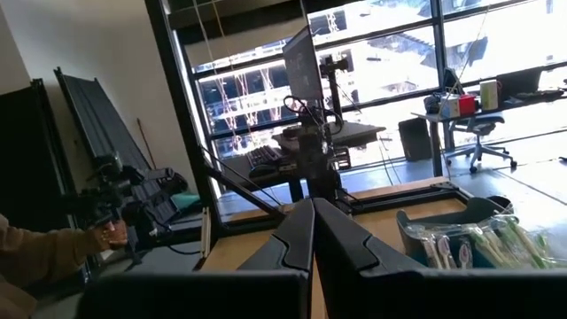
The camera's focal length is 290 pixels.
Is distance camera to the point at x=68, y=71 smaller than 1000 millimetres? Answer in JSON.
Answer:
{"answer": false}
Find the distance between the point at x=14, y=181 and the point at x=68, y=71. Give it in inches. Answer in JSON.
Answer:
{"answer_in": 44.6}
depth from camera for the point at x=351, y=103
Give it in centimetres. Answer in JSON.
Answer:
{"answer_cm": 373.7}
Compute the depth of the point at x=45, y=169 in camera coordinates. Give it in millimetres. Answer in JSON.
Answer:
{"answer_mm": 2329}
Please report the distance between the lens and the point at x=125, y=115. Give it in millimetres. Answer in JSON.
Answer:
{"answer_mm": 3489}
